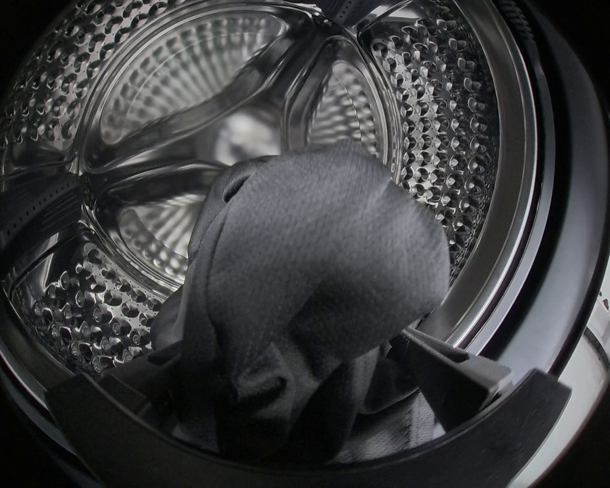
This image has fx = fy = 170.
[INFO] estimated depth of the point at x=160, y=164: 0.138 meters.
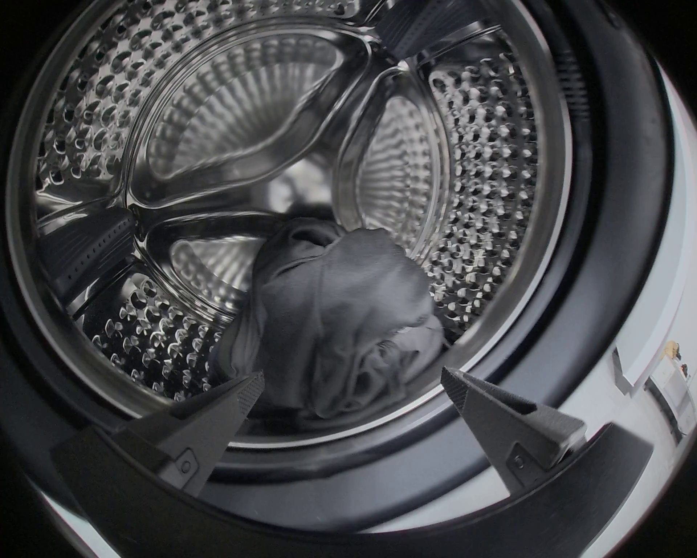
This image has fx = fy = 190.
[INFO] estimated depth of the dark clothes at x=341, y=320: 0.110 meters.
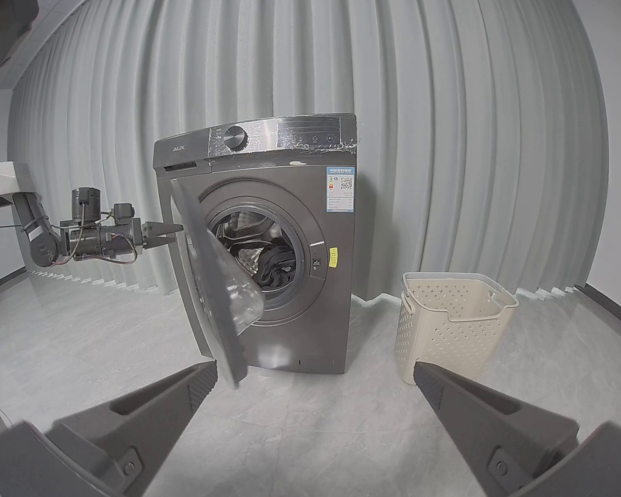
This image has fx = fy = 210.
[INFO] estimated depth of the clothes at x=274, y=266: 0.721 meters.
